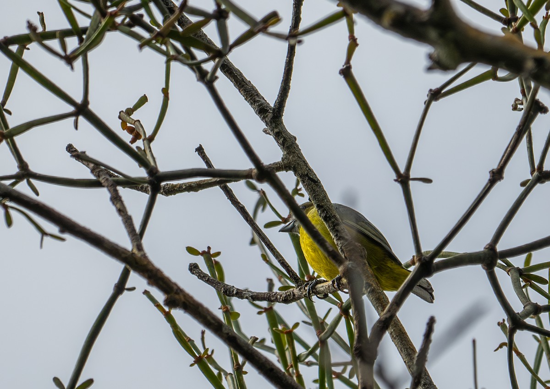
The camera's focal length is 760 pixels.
The z-distance from the camera to the thin twig seen at (x=260, y=295) is 46.6 centimetres.
The scene depth at point (x=170, y=288) is 30.7 centimetres.
Along the camera's viewing axis, point (x=79, y=110) is 34.0 centimetres out.
The distance of the thin twig seen at (x=260, y=295) from point (x=491, y=54) is about 25.4 centimetres.
In this image, the depth of point (x=501, y=60) is roughly 25.2 centimetres.
